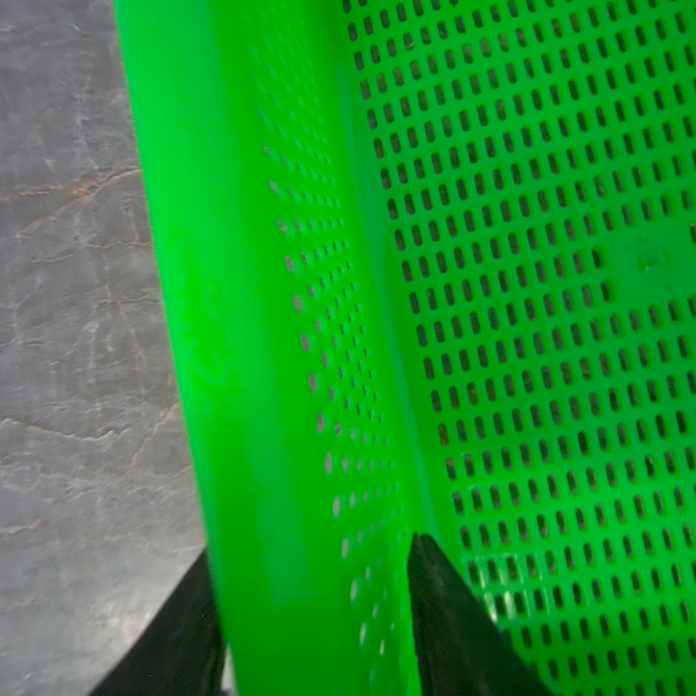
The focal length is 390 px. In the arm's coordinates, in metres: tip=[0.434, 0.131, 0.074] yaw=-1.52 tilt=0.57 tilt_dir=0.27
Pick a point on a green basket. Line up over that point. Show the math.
Green basket: pixel (602, 302)
Going straight down, the gripper lands at: (315, 557)
Gap right in the picture: about 0.095 m
Gap up in the picture: about 0.064 m
Picture right, in the arm's axes = (cos(yaw), sin(yaw)) = (cos(-1.52), sin(-1.52)) = (0.051, -0.999)
Picture up, in the arm's axes = (-sin(yaw), cos(yaw)) = (0.999, 0.051)
Move = gap right * picture right + gap up * picture up = 0.095 * (0.051, -0.999) + 0.064 * (0.999, 0.051) = (0.069, -0.092) m
New position = tip + move = (0.434, 0.131) + (0.069, -0.092) = (0.503, 0.039) m
Distance to move = sqrt(0.069^2 + (-0.092)^2) = 0.115 m
Lined up before moving (within 0.02 m)? 0.115 >= 0.02, so no
